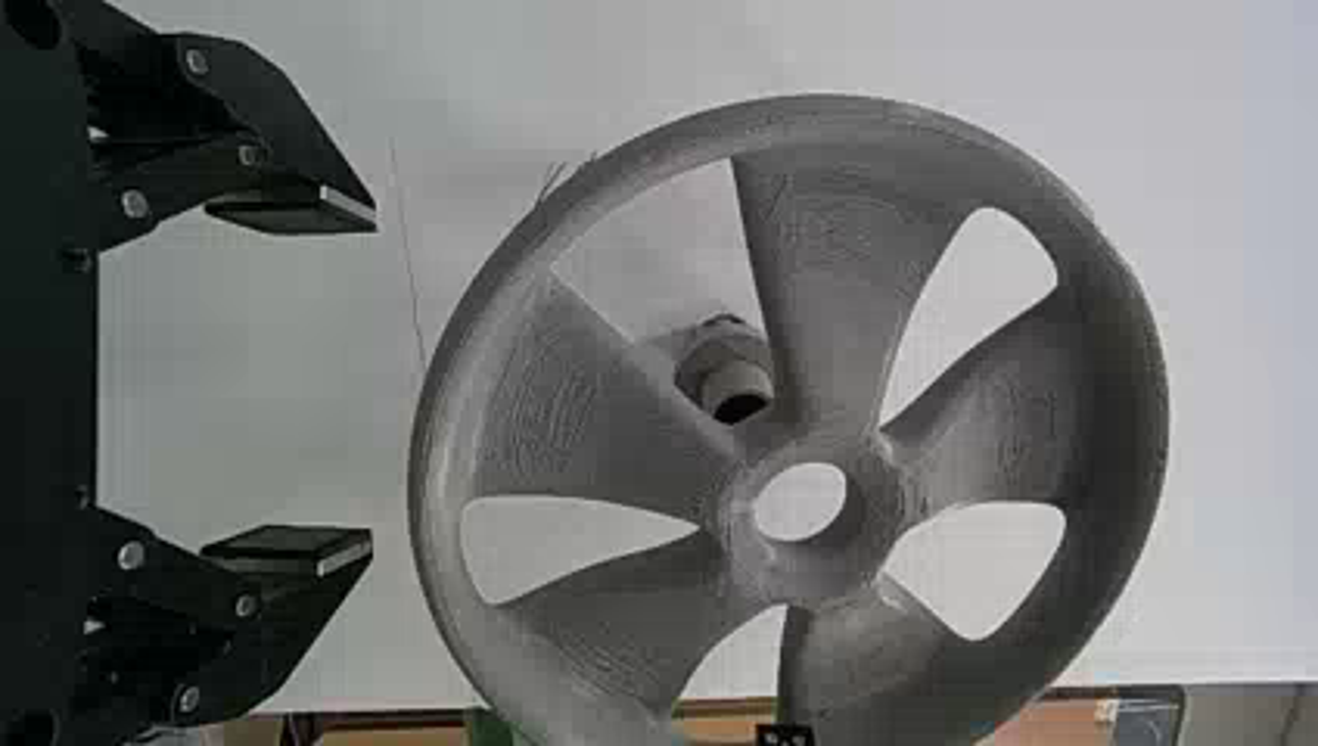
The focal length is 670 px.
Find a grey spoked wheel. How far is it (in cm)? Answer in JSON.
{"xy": [551, 418], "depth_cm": 23.8}
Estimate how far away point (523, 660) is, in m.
0.258
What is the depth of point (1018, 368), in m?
0.264
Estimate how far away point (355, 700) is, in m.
0.532
